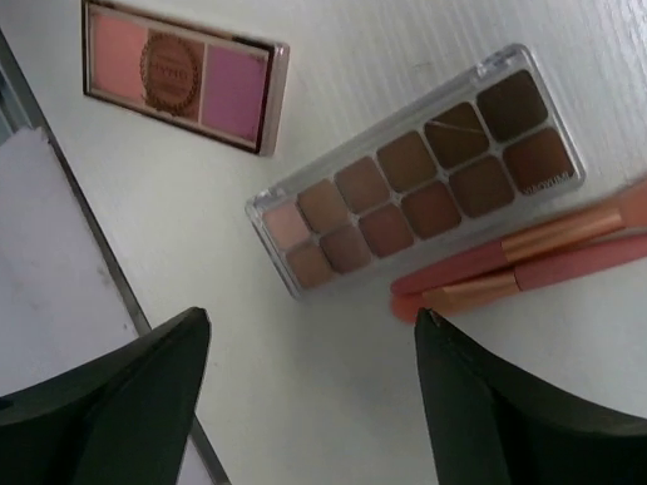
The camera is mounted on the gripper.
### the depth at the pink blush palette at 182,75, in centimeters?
About 21.9 cm from the camera.

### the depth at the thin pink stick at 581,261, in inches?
Close to 6.6 in.

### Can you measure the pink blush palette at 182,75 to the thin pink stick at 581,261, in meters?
About 0.178 m, straight-line.

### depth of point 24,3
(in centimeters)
Its depth is about 25.4 cm.

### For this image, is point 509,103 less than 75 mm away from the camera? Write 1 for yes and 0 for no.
0

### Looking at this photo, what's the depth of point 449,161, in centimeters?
Point 449,161 sits about 18.1 cm away.

